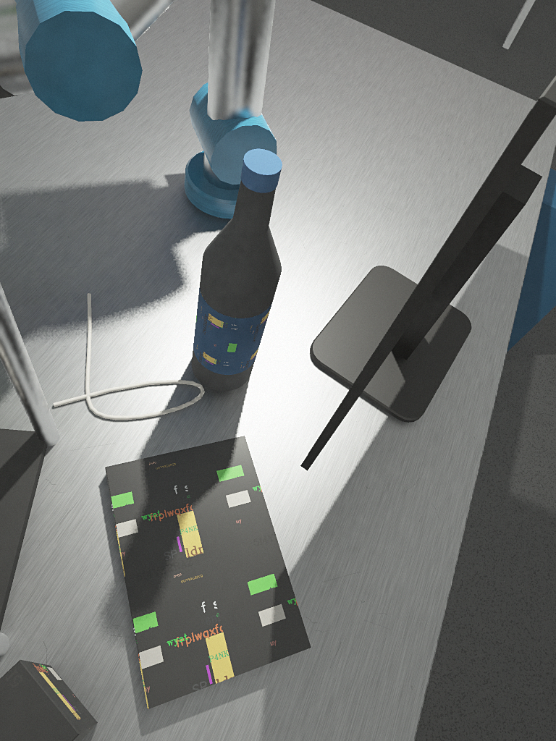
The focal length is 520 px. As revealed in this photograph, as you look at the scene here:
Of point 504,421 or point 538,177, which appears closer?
point 538,177

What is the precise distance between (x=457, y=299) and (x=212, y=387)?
16.09 inches

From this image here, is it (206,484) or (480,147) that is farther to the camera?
(480,147)

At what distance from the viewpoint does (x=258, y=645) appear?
484 mm

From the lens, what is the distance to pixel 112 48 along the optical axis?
16.97 inches

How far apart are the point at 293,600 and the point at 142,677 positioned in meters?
0.150

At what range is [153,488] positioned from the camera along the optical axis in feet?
1.767

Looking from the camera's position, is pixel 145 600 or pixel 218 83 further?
pixel 218 83

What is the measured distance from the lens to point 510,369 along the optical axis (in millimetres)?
1707

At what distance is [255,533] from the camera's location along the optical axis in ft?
1.757

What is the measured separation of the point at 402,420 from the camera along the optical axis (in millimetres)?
658

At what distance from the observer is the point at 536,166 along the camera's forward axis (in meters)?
1.023

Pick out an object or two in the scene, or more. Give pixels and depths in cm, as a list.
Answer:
- book (201,569): 50.8 cm

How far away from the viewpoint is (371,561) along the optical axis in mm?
563

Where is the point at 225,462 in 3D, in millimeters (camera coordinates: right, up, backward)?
(-57, -100, -569)

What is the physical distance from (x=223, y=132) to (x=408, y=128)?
493mm

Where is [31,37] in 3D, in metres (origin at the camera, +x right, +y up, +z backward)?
(-0.190, 0.257, -0.404)

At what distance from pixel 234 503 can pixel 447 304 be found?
327 millimetres
